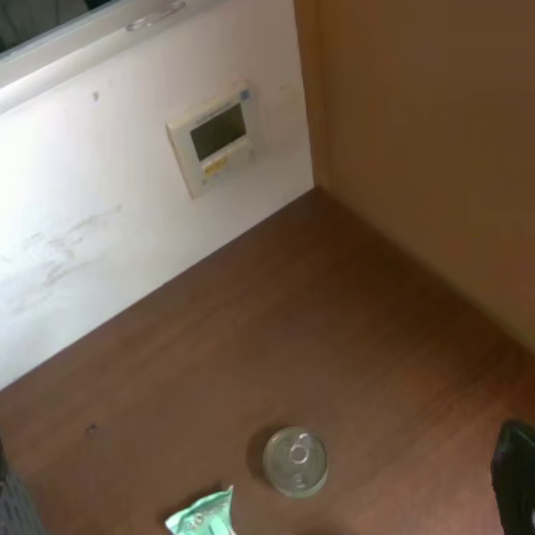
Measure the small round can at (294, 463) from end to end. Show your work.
True size ≈ 7.6 cm
Edges: (294, 427), (294, 497)
Size in the image = 497 - 427 = 70 px
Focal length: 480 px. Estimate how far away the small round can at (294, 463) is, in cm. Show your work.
Depth = focal length * true size / size in the image = 480 * 7.6 / 70 = 52.1 cm
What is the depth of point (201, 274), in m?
0.792
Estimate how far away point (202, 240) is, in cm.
78.0
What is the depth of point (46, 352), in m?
0.731
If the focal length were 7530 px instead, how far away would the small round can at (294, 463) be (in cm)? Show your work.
Depth = focal length * true size / size in the image = 7530 * 7.6 / 70 = 817.5 cm
